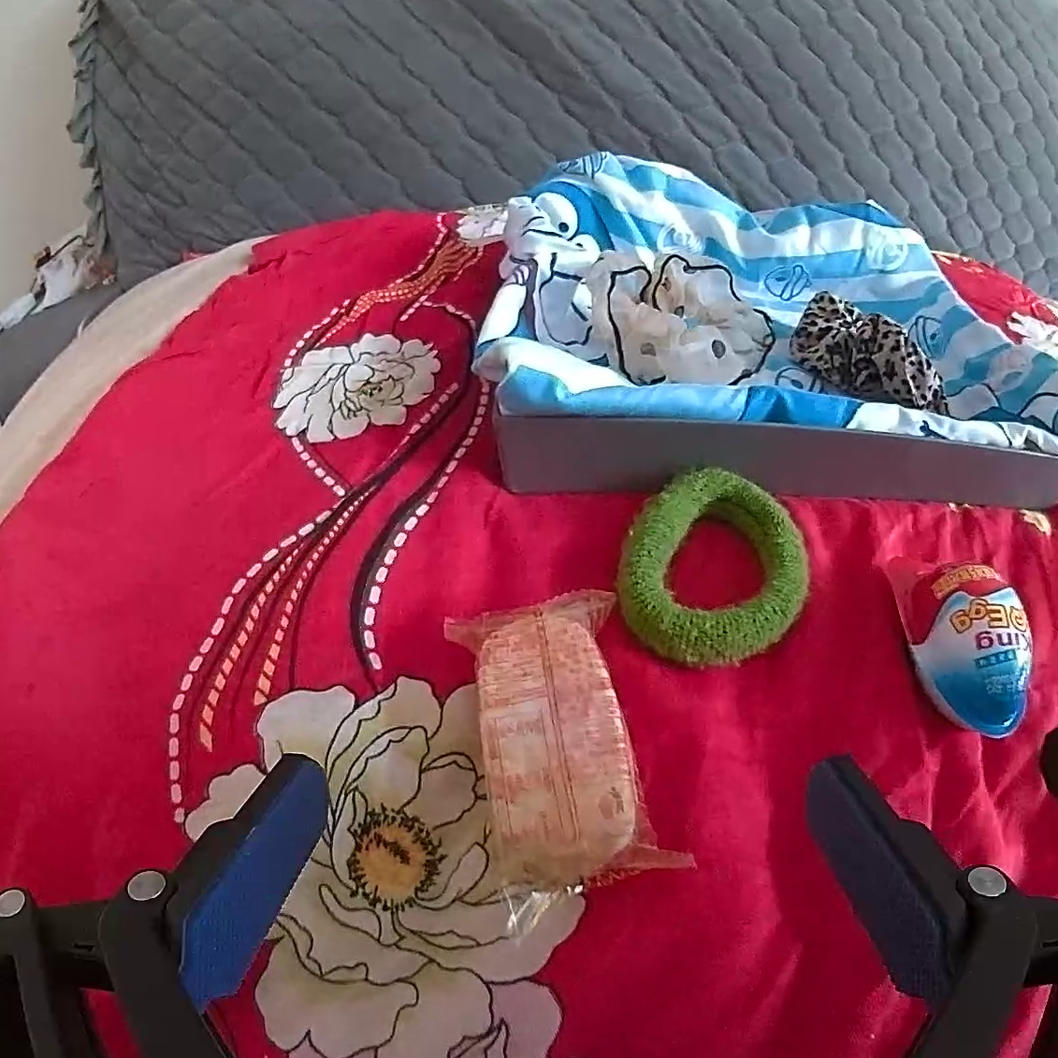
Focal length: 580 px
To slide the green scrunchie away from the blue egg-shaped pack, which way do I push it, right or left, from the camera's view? left
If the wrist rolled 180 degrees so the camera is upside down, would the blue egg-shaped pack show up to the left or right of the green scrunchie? left
